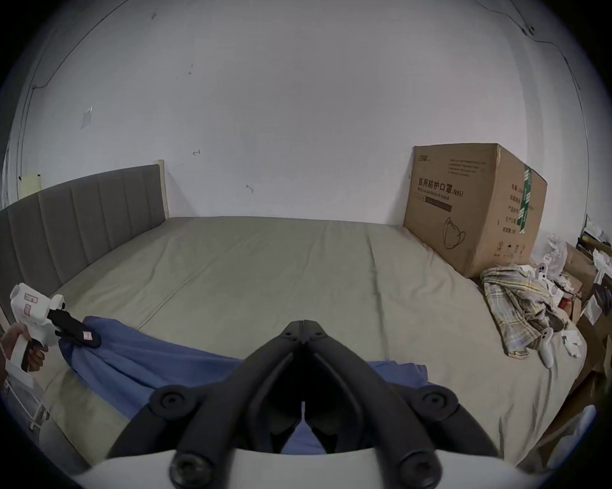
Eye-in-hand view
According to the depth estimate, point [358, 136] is 89 cm from the camera.
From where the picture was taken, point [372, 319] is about 38 cm away.
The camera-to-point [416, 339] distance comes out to 32 cm.
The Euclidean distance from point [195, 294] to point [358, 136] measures 101 cm.
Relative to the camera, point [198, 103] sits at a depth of 78 cm.
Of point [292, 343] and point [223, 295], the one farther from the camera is point [223, 295].
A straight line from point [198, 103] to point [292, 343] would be 127 cm long.
